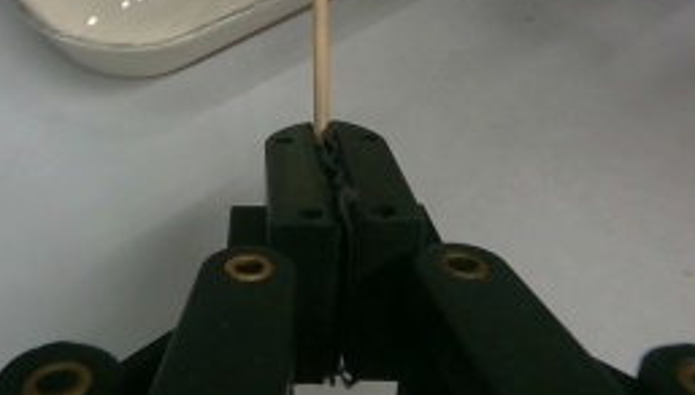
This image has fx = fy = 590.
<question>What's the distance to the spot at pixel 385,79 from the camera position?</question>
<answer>16.4 cm</answer>
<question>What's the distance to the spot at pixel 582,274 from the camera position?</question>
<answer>14.7 cm</answer>
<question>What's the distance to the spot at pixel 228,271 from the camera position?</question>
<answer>7.0 cm</answer>
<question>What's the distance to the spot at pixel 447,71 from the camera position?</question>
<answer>17.0 cm</answer>
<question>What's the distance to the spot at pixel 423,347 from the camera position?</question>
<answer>7.3 cm</answer>
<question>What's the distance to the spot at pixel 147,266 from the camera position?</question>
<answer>12.4 cm</answer>
